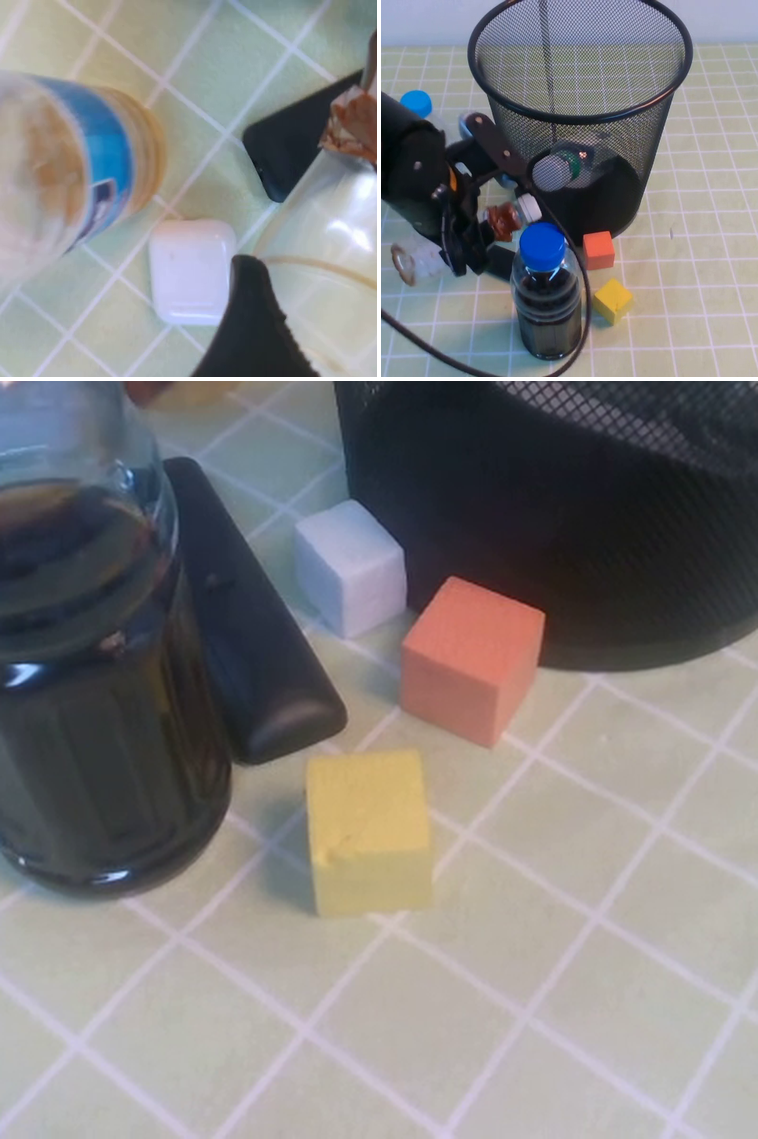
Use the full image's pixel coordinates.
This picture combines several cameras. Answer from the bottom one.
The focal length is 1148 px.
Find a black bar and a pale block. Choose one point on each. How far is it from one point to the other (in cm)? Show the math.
Black bar: at (241, 635), depth ≈ 38.2 cm
Pale block: at (350, 564), depth ≈ 38.4 cm
Difference in the image plane ≈ 4.3 cm
Depth difference = 38.4 - 38.2 = 0.2 cm
Total distance = √(difference in the image plane² + depth difference²) = √(4.3² + 0.2²) = 4.3 cm
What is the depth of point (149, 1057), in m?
0.315
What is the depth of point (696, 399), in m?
0.324
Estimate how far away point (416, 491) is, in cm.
37.5
